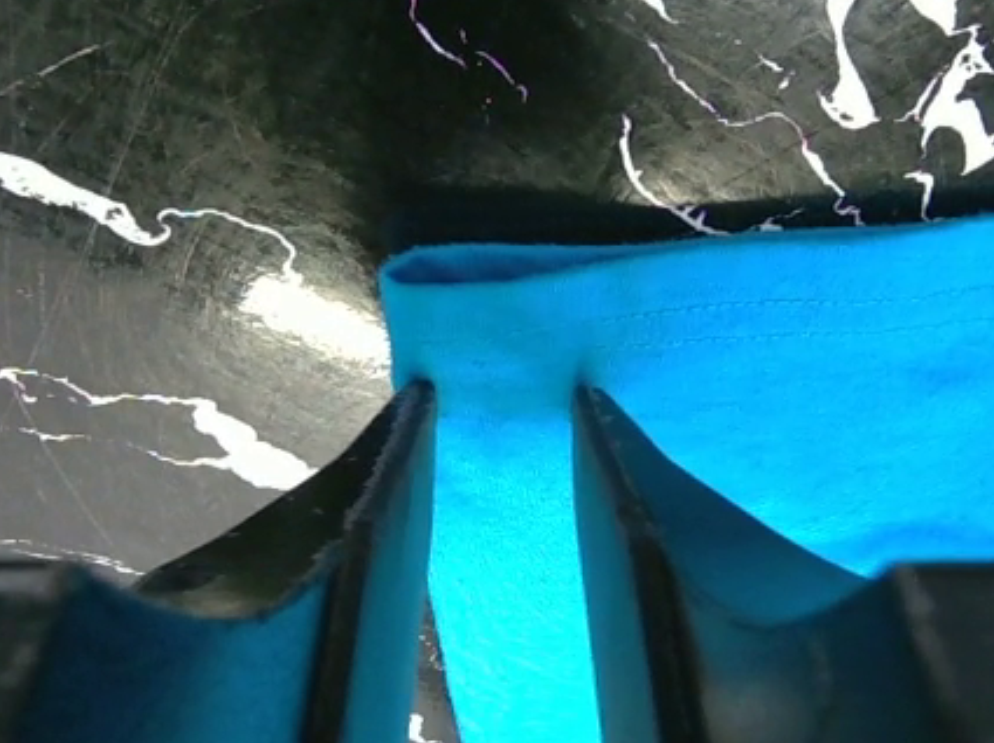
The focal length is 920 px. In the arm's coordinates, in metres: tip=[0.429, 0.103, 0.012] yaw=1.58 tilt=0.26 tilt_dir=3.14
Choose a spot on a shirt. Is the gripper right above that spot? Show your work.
Shirt: pixel (878, 375)
Where the gripper would land: (501, 411)
Error right in the image ≈ 0.061 m
Error up in the image ≈ 0.005 m
Image right, in the arm's axes = (cos(yaw), sin(yaw)) = (cos(1.58), sin(1.58)) = (-0.009, 1.000)
Image up, in the arm's axes = (-sin(yaw), cos(yaw)) = (-1.000, -0.009)
Move = error right × image right + error up × image up = 0.061 × (-0.009, 1.000) + 0.005 × (-1.000, -0.009) = (-0.006, 0.061) m
New position = tip + move = (0.429, 0.103) + (-0.006, 0.061) = (0.423, 0.164) m
Distance to move = √((-0.006)² + 0.061²) = 0.061 m
Lined up (within 0.02 m)? 0.061 ≥ 0.02, so no
